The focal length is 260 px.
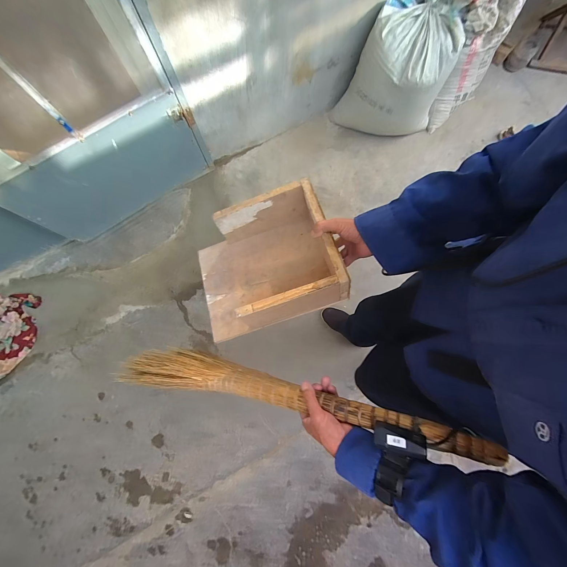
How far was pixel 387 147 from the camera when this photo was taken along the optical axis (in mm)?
1491

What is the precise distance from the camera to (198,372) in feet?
1.894

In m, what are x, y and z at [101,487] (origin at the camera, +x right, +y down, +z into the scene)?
(-0.803, 0.901, 1.144)

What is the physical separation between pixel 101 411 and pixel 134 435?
0.200 m

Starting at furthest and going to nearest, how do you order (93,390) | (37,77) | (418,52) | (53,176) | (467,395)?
(93,390) → (418,52) → (53,176) → (37,77) → (467,395)

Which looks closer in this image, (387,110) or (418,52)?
(418,52)

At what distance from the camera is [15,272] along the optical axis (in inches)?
52.30

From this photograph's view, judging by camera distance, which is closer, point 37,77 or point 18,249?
point 37,77

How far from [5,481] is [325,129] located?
2366mm

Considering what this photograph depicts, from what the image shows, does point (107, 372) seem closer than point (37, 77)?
No

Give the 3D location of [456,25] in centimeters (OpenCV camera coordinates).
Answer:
(73.8, -110.1, 110.7)

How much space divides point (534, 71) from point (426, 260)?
2316mm

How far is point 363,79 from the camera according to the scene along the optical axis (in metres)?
1.228

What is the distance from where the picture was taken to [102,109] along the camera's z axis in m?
0.855

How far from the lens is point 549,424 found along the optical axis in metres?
0.191

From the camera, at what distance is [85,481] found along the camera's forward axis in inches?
45.21

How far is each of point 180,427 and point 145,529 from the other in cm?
43.1

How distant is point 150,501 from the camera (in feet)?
3.655

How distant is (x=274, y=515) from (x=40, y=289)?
5.113ft

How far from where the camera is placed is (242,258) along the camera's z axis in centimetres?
61.1

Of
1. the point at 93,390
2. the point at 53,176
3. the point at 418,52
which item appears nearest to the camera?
the point at 53,176

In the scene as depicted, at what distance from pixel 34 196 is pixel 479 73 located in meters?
2.152

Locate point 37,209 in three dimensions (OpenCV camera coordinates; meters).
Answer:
(-0.957, -0.286, 1.007)
